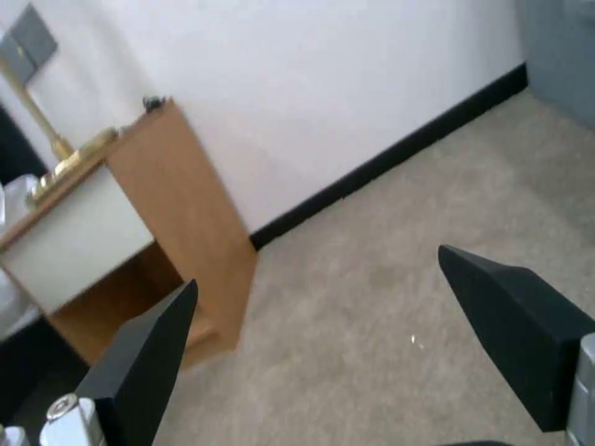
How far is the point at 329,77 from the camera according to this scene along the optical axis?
2.588 feet

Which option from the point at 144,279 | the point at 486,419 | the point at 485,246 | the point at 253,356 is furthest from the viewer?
the point at 144,279

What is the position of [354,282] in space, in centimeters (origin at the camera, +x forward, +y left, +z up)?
(64.0, -12.1, -10.1)

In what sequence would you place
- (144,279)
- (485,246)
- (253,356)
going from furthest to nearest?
(144,279) → (253,356) → (485,246)

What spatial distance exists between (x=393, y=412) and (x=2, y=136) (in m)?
1.164

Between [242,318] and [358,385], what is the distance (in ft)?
1.270

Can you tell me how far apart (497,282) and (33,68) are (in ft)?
3.796

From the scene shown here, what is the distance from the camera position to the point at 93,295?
0.850 metres

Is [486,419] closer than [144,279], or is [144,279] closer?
[486,419]

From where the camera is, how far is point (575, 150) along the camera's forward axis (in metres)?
0.544

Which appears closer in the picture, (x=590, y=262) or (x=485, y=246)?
(x=590, y=262)

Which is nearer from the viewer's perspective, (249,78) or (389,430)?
(389,430)

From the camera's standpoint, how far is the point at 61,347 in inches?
32.72

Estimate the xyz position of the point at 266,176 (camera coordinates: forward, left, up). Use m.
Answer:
(0.905, 0.092, 0.092)

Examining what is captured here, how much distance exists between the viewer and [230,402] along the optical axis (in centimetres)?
61.4

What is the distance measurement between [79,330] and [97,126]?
43.9 centimetres

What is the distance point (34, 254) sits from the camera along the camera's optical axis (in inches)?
25.96

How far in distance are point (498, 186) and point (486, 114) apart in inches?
9.72

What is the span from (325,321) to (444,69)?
550 mm

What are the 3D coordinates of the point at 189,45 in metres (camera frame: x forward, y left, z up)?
(0.794, 0.282, 0.339)

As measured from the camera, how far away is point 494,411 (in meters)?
0.362

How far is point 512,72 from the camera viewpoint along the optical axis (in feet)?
2.425

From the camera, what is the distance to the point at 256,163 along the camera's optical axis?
2.928ft
